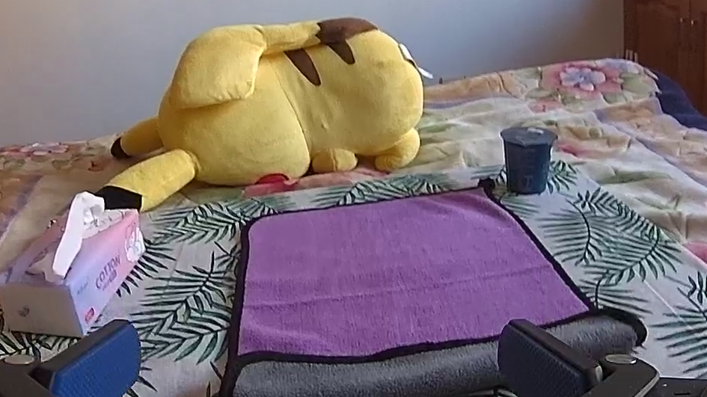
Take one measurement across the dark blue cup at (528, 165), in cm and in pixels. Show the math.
Physical size ≈ 8.0 cm
Edge pixels: (528, 126), (528, 194)
Size in pixels = 194 - 126 = 68 px
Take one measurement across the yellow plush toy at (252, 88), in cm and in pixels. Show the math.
Physical size ≈ 21.5 cm
Edge pixels: (243, 25), (266, 174)
Size in pixels = √((266 - 243)² + (174 - 25)²) = 151 px
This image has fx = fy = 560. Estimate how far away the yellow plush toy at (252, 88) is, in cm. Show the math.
Depth = focal length · physical size / size in pixels = 560 · 21.5 / 151 = 79.7 cm
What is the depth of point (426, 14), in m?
1.737
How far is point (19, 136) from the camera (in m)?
1.741
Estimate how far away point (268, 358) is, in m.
0.375
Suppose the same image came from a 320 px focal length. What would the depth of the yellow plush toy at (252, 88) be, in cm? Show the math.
Depth = focal length · physical size / size in pixels = 320 · 21.5 / 151 = 45.6 cm
